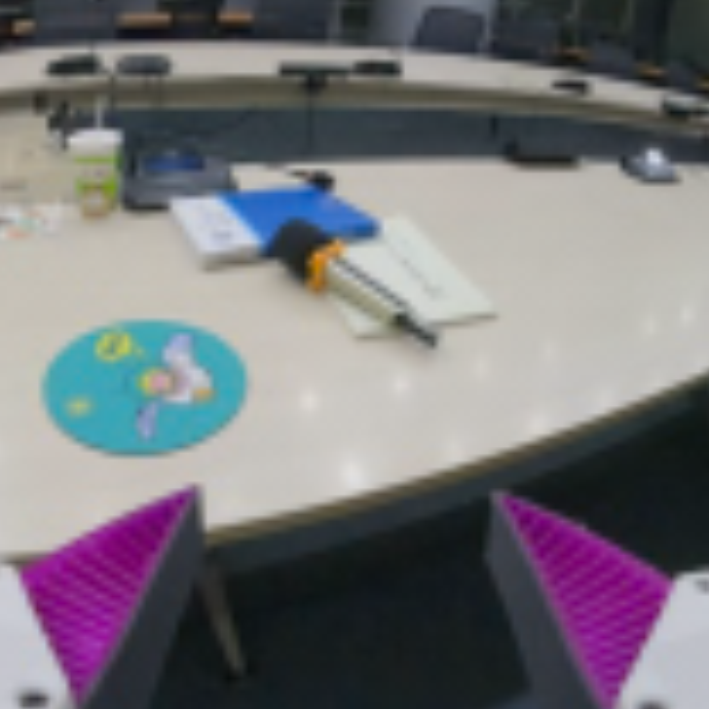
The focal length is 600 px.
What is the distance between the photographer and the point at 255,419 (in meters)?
0.591

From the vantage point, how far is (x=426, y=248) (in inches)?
36.23

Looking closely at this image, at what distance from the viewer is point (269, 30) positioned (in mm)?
3496

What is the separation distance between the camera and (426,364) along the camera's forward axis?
27.69 inches

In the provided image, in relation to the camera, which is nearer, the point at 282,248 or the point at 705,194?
the point at 282,248

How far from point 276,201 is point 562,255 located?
516 millimetres

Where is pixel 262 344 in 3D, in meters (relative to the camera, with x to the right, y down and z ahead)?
(-0.107, -0.011, 0.693)

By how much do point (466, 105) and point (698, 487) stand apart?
70.79 inches

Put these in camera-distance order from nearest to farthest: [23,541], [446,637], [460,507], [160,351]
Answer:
[23,541] → [160,351] → [446,637] → [460,507]

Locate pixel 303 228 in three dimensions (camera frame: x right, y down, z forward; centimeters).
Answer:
(-6.9, -16.9, 78.9)

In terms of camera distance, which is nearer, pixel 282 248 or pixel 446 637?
pixel 282 248

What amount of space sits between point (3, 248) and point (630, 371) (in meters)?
0.918

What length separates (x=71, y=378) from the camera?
0.588m

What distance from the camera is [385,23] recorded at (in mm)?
4129

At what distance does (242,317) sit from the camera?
0.734 metres

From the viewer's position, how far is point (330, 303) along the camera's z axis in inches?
30.85

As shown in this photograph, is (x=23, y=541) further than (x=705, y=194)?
No

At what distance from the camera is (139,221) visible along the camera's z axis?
0.915m

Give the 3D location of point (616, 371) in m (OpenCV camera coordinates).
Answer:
(0.345, 0.030, 0.735)

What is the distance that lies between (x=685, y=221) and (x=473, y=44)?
2917mm

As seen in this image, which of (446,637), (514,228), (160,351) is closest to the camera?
(160,351)

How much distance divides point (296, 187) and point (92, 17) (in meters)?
2.302

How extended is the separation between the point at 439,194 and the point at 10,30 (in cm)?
280.3
